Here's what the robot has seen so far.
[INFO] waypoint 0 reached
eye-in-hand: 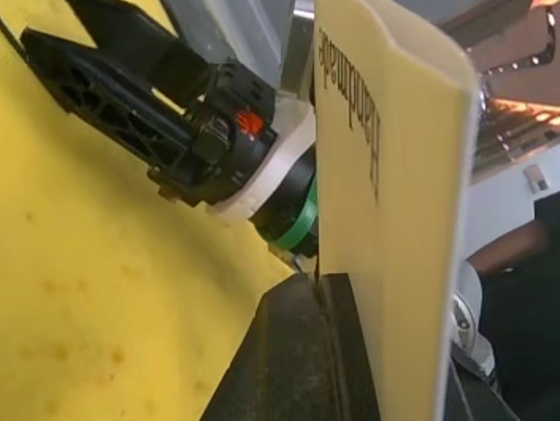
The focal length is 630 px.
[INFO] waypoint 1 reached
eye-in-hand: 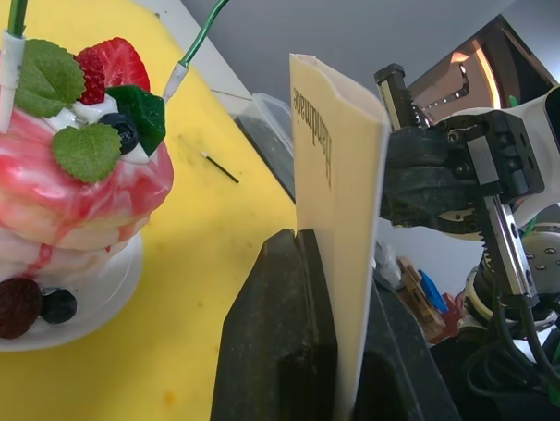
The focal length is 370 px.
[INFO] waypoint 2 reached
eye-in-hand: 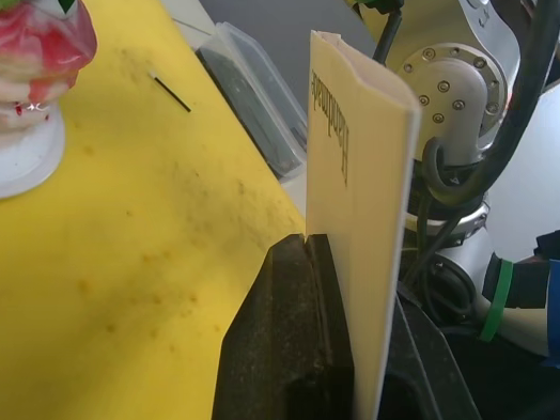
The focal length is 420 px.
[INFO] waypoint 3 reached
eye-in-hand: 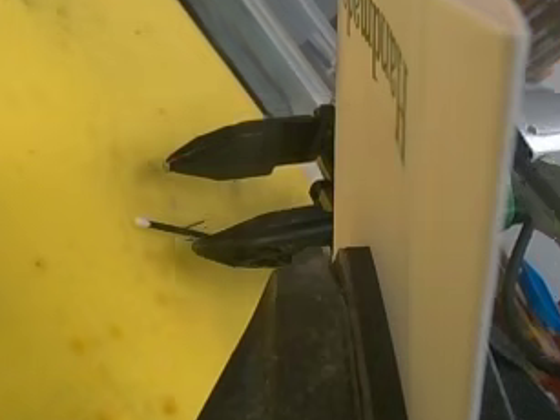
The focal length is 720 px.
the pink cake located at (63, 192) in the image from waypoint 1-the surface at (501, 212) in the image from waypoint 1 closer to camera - the pink cake located at (63, 192) in the image from waypoint 1
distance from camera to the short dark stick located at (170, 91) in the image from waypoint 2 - 34.3 cm
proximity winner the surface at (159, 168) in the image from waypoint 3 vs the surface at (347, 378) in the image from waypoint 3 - the surface at (347, 378) in the image from waypoint 3
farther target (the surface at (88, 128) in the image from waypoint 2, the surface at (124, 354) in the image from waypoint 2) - the surface at (88, 128) in the image from waypoint 2
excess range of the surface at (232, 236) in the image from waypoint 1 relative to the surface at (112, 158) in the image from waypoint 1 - 17.4 cm
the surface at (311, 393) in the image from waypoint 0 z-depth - 6.3 cm
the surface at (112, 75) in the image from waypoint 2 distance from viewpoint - 28.4 cm
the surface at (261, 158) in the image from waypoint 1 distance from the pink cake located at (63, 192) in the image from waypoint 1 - 33.7 cm
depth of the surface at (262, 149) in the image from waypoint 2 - 47.8 cm
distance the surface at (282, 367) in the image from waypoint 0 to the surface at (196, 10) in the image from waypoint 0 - 44.5 cm
